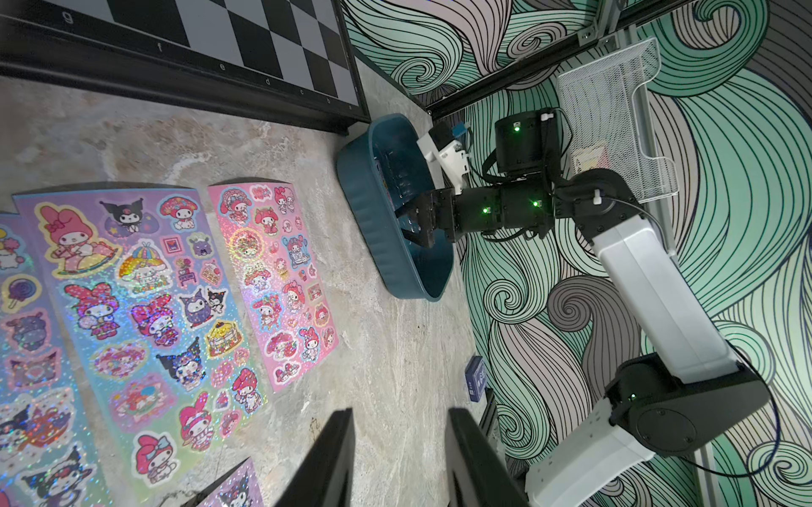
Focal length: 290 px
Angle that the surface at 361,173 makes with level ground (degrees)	84
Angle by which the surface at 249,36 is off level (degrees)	3
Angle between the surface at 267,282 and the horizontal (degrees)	8
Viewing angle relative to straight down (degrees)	62
